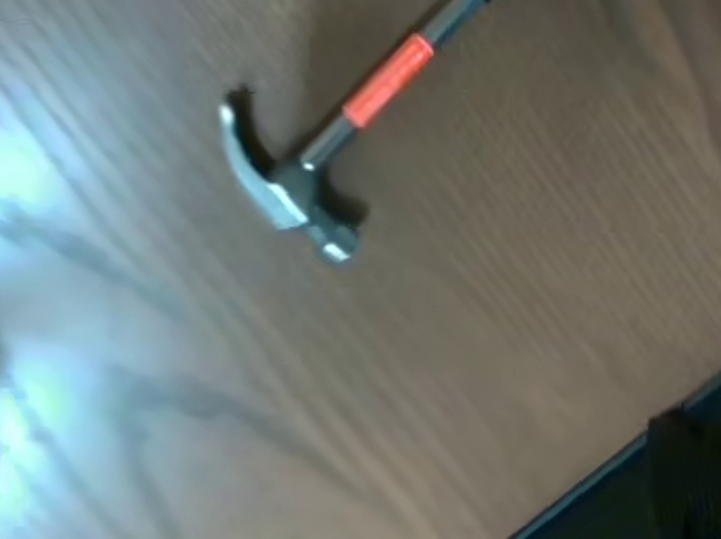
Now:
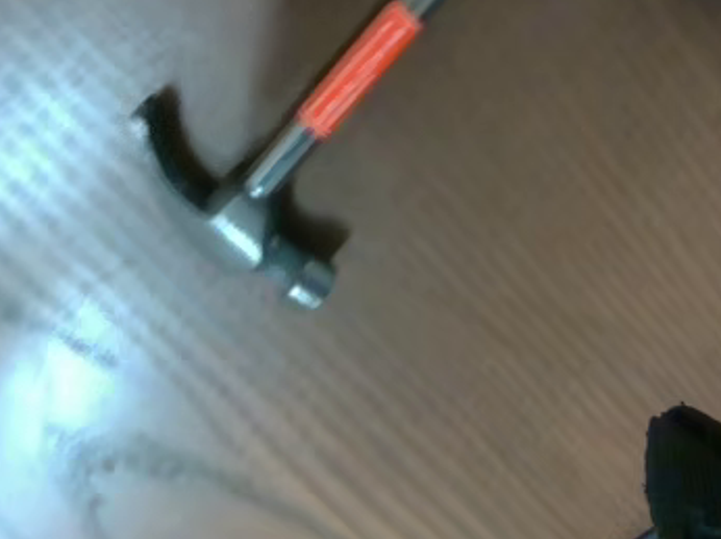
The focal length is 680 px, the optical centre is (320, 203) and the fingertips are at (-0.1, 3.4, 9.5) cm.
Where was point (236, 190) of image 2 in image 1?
[292, 164]
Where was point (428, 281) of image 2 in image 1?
[426, 250]
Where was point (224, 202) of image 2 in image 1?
[280, 174]
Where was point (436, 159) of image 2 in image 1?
[438, 153]
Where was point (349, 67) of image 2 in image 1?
[383, 77]
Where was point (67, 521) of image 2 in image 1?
[114, 452]
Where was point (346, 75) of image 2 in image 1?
[381, 83]
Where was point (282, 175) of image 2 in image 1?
[327, 156]
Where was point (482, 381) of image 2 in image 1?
[464, 338]
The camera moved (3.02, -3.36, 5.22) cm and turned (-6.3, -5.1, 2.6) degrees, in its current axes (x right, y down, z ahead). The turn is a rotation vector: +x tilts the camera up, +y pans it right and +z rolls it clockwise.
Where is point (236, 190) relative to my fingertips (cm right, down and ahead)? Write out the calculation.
Match in image 1: (292, 164)
Lens distortion: small
Corrected for the turn = (292, 164) rotated by (6.3, 5.1, -2.6) degrees = (349, 88)
Parallax in x = 349 − 236 = 113 px
Pixels from centre = 349 − 320 = 29 px
Depth = (focal length × move right − pixels from centre × move ahead) ÷ parallax = (680 × 3.02 − 29 × 5.22) ÷ 113 = (2053.6 − 151.38) ÷ 113 = 1902.22 ÷ 113 = 16.8 cm
Right of the camera = (x − centre x) × depth ÷ focal length = (236 − 320) × 16.8 ÷ 680 = -2.1 cm
Down from the camera = (y − centre y) × depth ÷ focal length = (190 − 203) × 16.8 ÷ 680 = -0.3 cm
From the fingertips = (right, down, depth) − fingertips = (-2.1, -0.3, 16.8) − (-0.1, 3.4, 9.5) = (-2.0, -3.7, 7.3) cm
Between the fingers? no
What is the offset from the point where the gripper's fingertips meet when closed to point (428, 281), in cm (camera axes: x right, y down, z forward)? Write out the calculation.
Match in image 1: (426, 250)
Lens distortion: small
Corrected for the turn = (426, 250) rotated by (6.3, 5.1, -2.6) degrees = (489, 169)
Parallax in y = 169 − 281 = -112 px
Pixels from centre = 169 − 203 = -34 px
Depth = (focal length × move down − pixels from centre × move ahead) ÷ parallax = (680 × (-3.36) − (-34) × 5.22) ÷ (-112) = (-2284.8 − (-177.48)) ÷ (-112) = -2107.32 ÷ (-112) = 18.8 cm
Right of the camera = (x − centre x) × depth ÷ focal length = (428 − 320) × 18.8 ÷ 680 = 3.0 cm
Down from the camera = (y − centre y) × depth ÷ focal length = (281 − 203) × 18.8 ÷ 680 = 2.2 cm
From the fingertips = (right, down, depth) − fingertips = (3.0, 2.2, 18.8) − (-0.1, 3.4, 9.5) = (3.1, -1.2, 9.3) cm
Between the fingers? no
